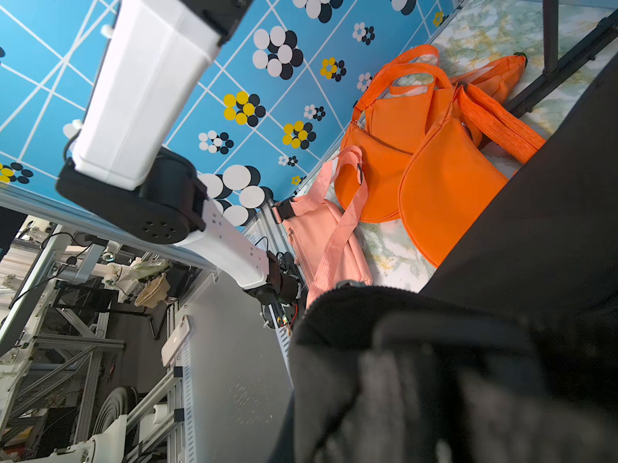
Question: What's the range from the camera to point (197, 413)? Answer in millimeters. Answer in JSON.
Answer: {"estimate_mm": 657}

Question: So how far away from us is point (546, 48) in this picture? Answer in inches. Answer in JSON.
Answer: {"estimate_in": 15.4}

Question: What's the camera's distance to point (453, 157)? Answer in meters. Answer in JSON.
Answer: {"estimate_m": 0.422}

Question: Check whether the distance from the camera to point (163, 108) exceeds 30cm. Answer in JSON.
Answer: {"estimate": false}

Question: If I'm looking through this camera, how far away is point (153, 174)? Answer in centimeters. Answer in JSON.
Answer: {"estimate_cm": 29.0}

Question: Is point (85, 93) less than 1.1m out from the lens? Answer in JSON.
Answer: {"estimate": true}

